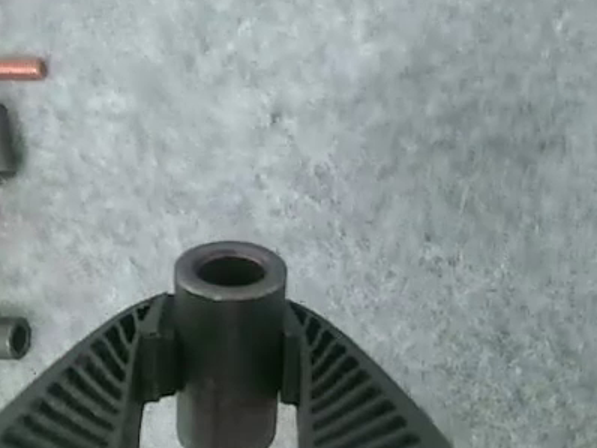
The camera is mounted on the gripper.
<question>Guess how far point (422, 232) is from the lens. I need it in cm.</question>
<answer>27 centimetres.</answer>
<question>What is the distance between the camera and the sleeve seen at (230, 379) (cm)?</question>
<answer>12 centimetres.</answer>
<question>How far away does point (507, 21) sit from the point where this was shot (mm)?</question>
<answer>284 millimetres.</answer>
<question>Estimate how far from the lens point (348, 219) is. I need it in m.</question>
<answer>0.28 metres.</answer>
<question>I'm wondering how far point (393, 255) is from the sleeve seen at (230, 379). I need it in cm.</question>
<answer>16 centimetres.</answer>
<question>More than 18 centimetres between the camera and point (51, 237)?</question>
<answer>Yep.</answer>
